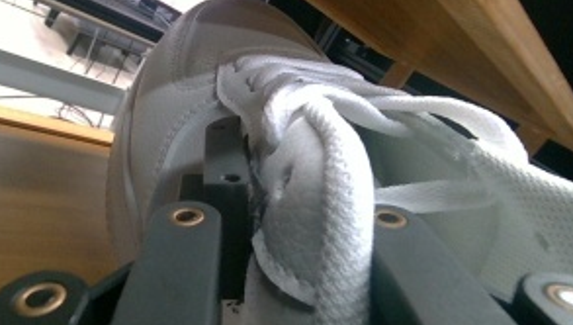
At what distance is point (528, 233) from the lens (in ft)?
0.314

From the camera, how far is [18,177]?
0.225m

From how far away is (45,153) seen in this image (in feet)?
0.854

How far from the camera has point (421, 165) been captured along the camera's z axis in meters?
0.124

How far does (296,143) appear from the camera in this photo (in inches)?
3.82

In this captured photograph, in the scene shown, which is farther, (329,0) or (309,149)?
(329,0)

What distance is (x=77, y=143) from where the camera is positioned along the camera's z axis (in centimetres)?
29.3

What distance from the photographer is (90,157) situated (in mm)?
289

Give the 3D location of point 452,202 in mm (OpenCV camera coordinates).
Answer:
(39, 10, 106)

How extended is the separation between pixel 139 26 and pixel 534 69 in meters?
1.144

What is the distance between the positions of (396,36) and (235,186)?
259mm

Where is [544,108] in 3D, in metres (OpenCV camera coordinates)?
(0.138, -0.029, 0.246)

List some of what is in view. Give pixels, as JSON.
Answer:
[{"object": "white laces", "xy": [331, 169]}]

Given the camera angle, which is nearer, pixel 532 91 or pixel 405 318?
pixel 405 318

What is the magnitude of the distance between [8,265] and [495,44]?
218 millimetres

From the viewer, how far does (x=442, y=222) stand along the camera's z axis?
0.107 m

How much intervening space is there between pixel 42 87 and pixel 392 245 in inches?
75.70
